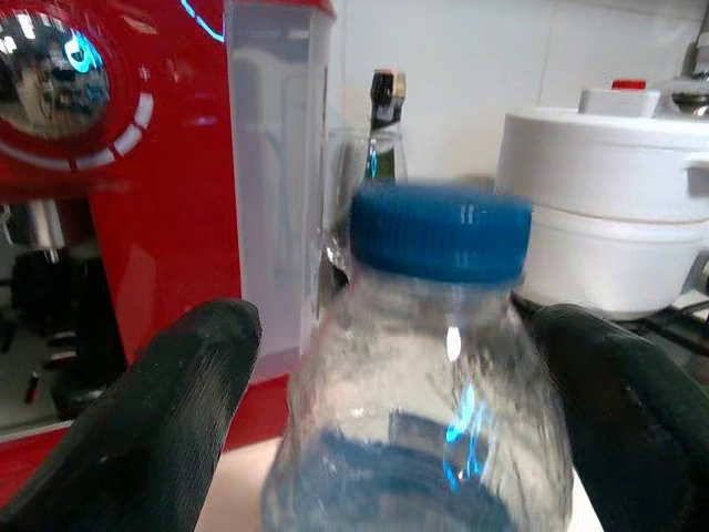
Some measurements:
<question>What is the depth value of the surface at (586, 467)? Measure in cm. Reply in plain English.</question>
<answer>The depth of the surface at (586, 467) is 8 cm.</answer>
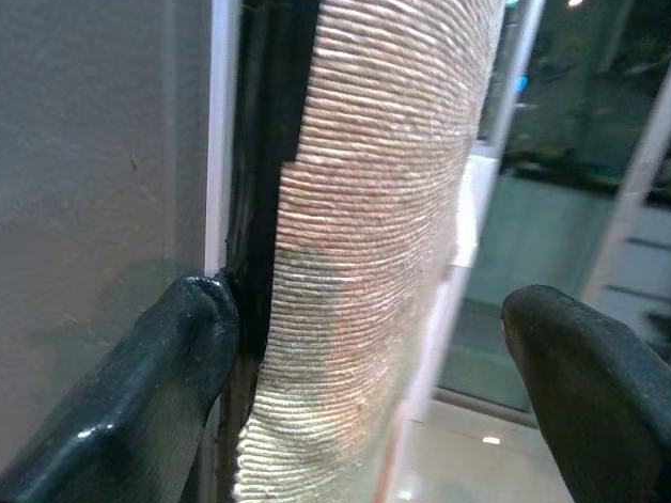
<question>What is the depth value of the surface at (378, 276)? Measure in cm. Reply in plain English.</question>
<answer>The depth of the surface at (378, 276) is 9 cm.</answer>
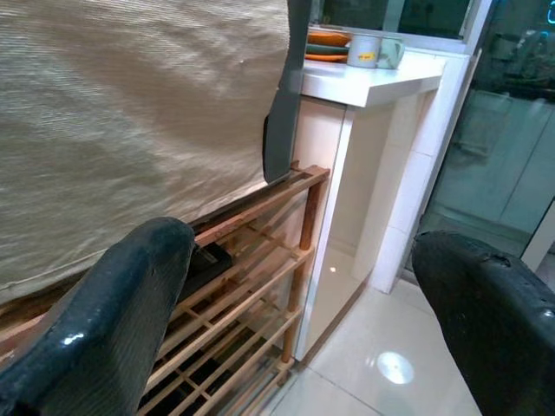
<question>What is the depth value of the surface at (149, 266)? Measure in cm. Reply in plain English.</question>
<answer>The depth of the surface at (149, 266) is 7 cm.</answer>
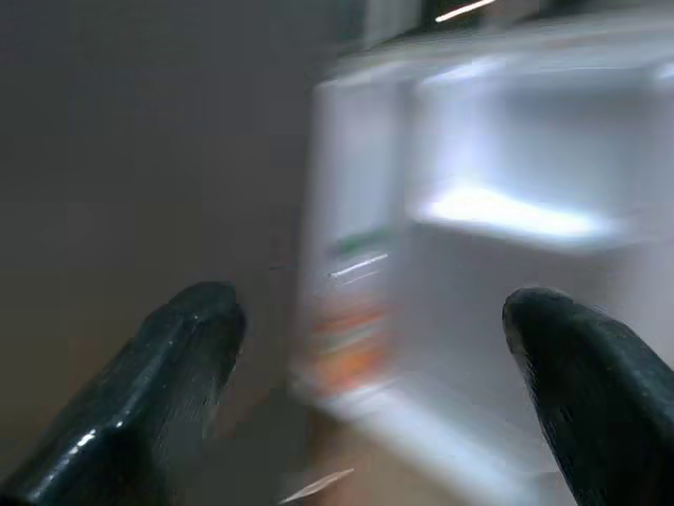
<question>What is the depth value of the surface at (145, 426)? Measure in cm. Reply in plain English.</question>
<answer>The depth of the surface at (145, 426) is 6 cm.</answer>
